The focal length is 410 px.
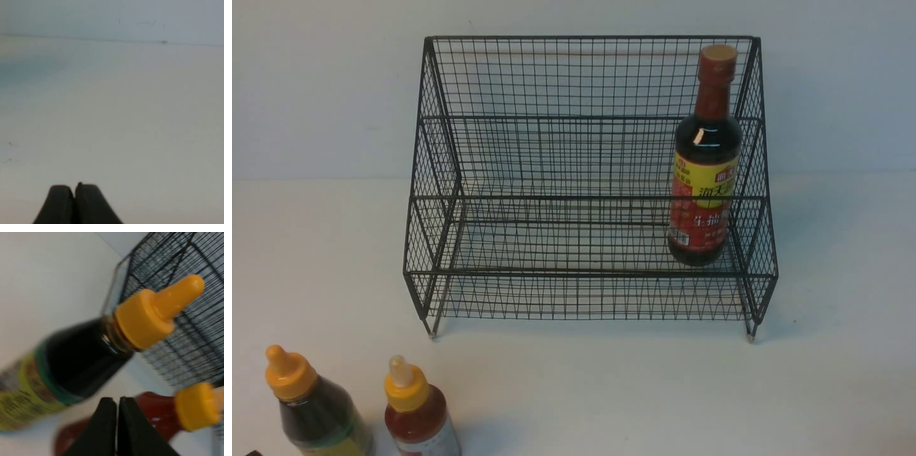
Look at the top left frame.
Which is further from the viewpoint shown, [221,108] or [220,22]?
[220,22]

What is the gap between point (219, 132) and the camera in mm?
442

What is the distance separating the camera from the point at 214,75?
539 mm

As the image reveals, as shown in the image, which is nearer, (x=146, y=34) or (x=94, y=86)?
(x=94, y=86)

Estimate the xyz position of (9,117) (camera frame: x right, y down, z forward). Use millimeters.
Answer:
(-106, 6, 420)

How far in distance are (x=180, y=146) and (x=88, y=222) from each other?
331mm

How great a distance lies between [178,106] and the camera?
1.553 feet

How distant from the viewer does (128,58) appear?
0.550m

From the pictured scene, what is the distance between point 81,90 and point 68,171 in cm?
13.4

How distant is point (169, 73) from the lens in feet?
1.736

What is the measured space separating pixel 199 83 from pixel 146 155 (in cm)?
16.0

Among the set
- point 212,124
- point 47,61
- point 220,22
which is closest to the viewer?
point 212,124

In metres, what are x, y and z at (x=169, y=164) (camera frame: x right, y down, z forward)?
(0.052, 0.048, 0.392)

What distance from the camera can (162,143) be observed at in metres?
0.416

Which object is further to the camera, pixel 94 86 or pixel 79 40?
pixel 79 40

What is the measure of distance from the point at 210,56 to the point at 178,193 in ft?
0.884

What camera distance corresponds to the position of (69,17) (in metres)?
0.557

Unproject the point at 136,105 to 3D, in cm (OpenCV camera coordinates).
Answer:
(2.7, -0.7, 46.4)

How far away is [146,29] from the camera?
576 mm

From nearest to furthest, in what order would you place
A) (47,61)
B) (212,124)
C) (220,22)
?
(212,124) < (47,61) < (220,22)

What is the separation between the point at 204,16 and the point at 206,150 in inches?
8.96

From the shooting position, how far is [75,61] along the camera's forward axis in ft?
1.733

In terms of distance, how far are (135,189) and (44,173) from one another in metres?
0.081
